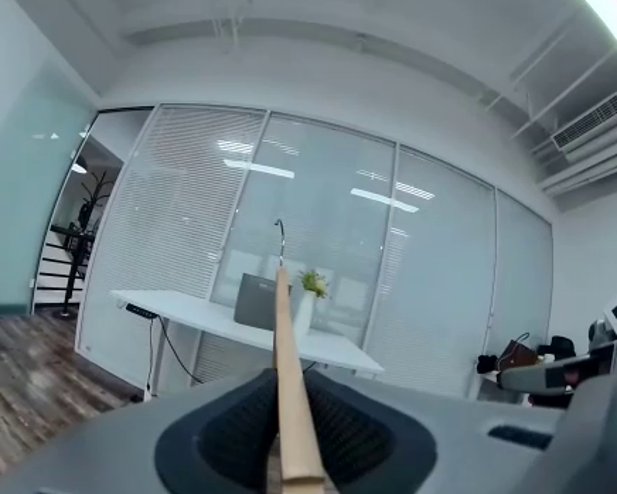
camera distance: the point at (307, 312) less than the point at (399, 218)? Return a boolean. Answer: true
Estimate how far from the lens the point at (299, 312) is. [m] Answer: 1.07
Depth estimate for the point at (337, 186), please. [m] Answer: 1.59
I'd like to know the distance between the point at (129, 104) and the point at (299, 312). [m] Answer: 2.61
Tell me how far into the scene the point at (177, 159) sits, measured from the camera. [m] Answer: 1.51
How far from the camera would you say the point at (129, 104) is, in m? Answer: 1.58
For this image, determine the depth of the point at (139, 279). [m] Answer: 1.27
